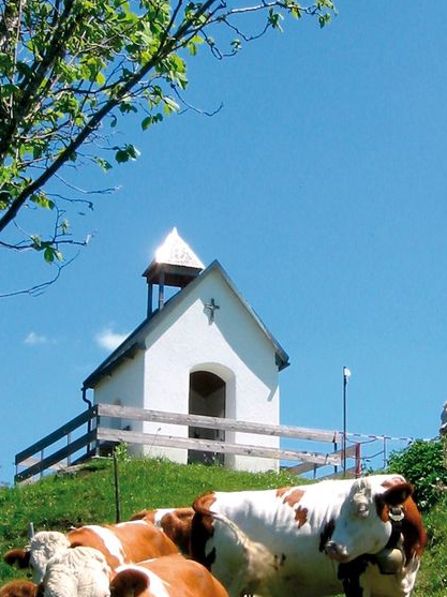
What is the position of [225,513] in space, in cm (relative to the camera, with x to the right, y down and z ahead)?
(2, 236, 1207)

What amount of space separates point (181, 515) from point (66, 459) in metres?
15.9

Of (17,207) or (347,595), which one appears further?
(347,595)

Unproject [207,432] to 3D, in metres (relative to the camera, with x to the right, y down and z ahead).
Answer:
(-0.50, 4.18, 34.55)

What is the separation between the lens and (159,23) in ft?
26.6

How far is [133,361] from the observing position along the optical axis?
31.8 meters

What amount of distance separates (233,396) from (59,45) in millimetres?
25545

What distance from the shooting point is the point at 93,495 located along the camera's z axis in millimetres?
22113

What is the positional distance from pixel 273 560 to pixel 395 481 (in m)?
1.55

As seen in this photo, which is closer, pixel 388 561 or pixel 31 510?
pixel 388 561

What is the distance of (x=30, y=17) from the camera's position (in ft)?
26.8

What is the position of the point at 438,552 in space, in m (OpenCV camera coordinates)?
(2.65, 3.12, 13.44)

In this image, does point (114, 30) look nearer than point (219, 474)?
Yes

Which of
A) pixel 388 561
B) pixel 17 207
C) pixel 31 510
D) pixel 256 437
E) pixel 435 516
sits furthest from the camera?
pixel 256 437

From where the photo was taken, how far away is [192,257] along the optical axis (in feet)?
121

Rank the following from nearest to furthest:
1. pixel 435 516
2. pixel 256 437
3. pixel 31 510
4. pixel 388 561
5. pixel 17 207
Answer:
pixel 17 207, pixel 388 561, pixel 435 516, pixel 31 510, pixel 256 437

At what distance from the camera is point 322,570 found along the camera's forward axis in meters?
11.6

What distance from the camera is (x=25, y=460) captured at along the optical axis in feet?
105

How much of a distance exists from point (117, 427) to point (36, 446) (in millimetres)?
2296

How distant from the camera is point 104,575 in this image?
6734 mm

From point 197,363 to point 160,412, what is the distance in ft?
11.1

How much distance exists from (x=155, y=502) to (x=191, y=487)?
57.9 inches

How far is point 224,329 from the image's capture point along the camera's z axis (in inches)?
1293
